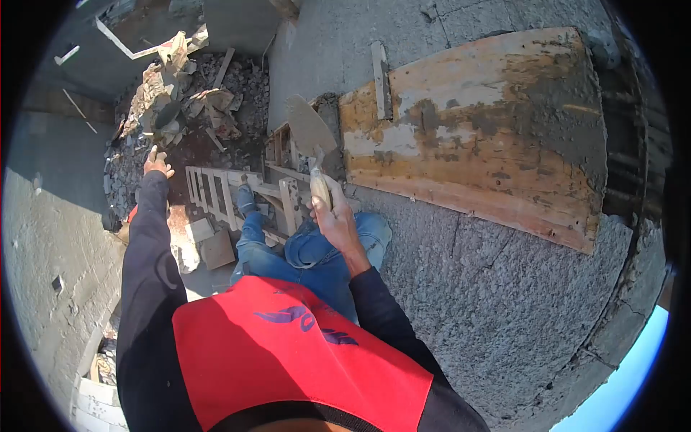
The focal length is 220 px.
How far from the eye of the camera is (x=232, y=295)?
0.324m

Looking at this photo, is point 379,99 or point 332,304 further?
point 332,304

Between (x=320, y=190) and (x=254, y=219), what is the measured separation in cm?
76.6

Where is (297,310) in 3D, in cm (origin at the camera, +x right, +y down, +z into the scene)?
(-7.4, 14.9, 33.4)

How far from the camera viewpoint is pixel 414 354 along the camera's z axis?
0.327 m

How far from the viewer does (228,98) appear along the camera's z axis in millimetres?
2036

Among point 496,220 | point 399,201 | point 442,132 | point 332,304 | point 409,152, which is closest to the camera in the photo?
point 496,220

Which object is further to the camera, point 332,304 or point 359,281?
point 332,304

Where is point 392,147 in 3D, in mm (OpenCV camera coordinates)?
(123, -175, 519)

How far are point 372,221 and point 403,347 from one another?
0.325 m

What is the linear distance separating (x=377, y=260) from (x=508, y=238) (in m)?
0.342

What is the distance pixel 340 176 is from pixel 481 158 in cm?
55.4

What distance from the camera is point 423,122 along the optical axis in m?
0.403

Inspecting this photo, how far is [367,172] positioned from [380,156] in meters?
0.083

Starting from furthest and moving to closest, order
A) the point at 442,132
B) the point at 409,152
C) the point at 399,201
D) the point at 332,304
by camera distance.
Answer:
the point at 332,304
the point at 399,201
the point at 409,152
the point at 442,132

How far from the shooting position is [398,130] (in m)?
0.482

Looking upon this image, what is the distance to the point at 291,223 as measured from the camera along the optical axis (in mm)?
886

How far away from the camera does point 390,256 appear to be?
2.061 ft

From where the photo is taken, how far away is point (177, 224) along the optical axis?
8.720 ft

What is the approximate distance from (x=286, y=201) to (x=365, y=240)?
0.427 meters

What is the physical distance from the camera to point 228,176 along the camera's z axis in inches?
52.62

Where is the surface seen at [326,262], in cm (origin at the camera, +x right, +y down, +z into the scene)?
(-4.3, 12.0, 59.1)
